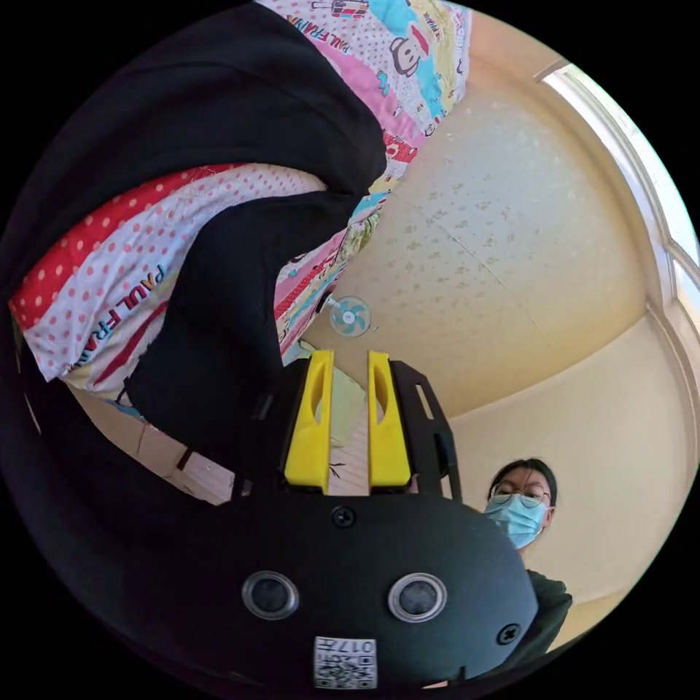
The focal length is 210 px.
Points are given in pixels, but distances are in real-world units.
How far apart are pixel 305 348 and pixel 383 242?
1490 mm

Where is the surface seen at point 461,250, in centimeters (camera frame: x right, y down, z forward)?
(81.6, -80.8, 133.2)

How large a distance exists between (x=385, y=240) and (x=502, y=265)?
3.151ft

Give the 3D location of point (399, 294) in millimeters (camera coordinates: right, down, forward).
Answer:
(401, -550, 1779)

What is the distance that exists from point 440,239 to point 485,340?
3.478 ft

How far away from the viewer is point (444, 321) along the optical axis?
1807 millimetres

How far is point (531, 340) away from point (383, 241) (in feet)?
5.54

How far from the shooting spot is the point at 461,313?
1691 mm

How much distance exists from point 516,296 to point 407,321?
104.3cm

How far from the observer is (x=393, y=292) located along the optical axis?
70.00 inches

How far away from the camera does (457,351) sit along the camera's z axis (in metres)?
1.98

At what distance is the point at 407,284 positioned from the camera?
1680 mm

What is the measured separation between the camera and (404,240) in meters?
1.42

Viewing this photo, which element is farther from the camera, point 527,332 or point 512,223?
point 527,332

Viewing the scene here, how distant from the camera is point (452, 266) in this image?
144.2 centimetres

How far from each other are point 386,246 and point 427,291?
0.52m

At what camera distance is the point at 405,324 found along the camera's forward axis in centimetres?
197.3

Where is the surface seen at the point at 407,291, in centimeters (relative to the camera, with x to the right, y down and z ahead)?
(47.0, -57.1, 172.7)

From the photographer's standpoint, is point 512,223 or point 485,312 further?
point 485,312

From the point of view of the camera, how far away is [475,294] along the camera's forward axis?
5.008 feet
